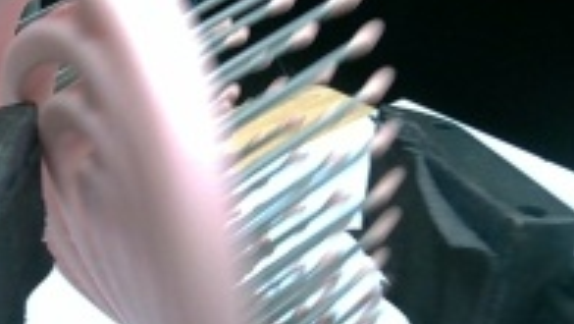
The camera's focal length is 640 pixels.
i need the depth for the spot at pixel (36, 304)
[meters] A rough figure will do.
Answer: I'd say 0.31 meters.
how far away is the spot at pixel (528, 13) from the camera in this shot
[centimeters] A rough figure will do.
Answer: The spot at pixel (528, 13) sits about 106 centimeters away.
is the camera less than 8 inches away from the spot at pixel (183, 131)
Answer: yes
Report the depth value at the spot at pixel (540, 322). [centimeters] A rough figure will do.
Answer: Close to 8 centimeters.
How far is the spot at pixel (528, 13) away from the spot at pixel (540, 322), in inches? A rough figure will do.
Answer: ~42 inches
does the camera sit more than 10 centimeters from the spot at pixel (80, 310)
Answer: yes
